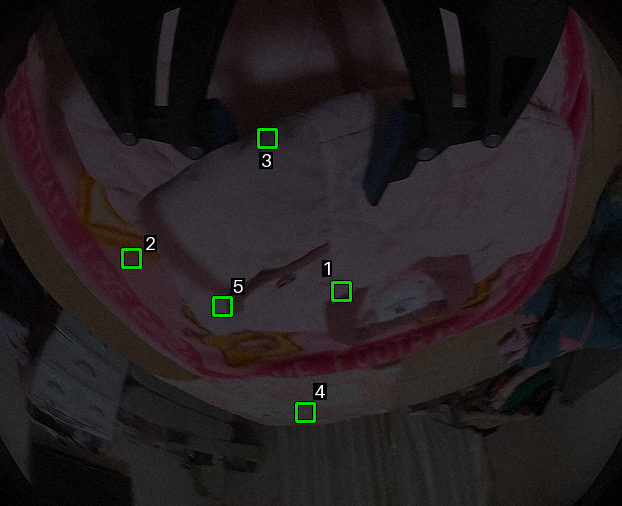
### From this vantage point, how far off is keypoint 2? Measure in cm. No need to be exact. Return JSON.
{"estimate_cm": 27}

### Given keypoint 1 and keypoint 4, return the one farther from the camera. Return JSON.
{"estimate": "keypoint 4"}

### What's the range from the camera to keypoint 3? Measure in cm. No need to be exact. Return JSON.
{"estimate_cm": 8}

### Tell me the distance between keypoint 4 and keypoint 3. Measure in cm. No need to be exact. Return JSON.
{"estimate_cm": 115}

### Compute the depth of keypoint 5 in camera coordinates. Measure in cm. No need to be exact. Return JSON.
{"estimate_cm": 26}

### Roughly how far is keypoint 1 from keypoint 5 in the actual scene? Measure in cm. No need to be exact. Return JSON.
{"estimate_cm": 14}

